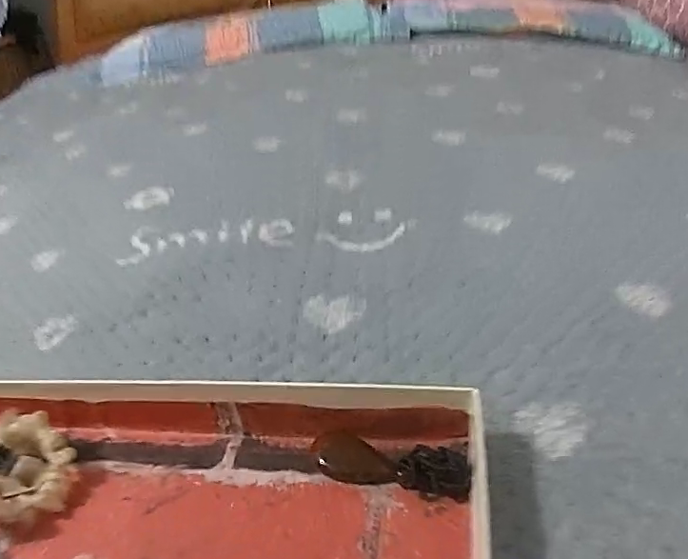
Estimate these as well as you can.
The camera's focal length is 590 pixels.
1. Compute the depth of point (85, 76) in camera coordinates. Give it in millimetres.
1272mm
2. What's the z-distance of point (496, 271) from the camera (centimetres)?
39.5cm
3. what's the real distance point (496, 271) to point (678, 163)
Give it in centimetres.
32.7cm
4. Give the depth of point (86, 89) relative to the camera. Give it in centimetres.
117.1cm
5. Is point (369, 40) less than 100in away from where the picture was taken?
yes
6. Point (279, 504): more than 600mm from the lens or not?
no
